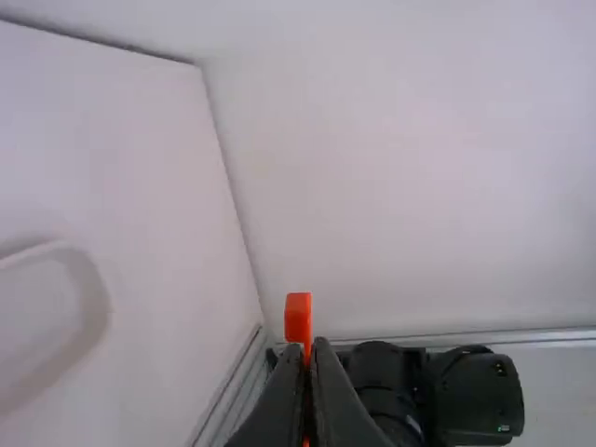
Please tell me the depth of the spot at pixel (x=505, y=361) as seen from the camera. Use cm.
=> 26.6 centimetres.
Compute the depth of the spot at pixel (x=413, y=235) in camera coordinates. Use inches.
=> 34.9 inches.
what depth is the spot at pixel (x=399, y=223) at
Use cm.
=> 88.5 centimetres.
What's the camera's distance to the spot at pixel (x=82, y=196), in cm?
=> 49.2 centimetres.
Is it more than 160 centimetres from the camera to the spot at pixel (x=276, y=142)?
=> No.
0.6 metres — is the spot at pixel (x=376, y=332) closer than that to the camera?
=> No.
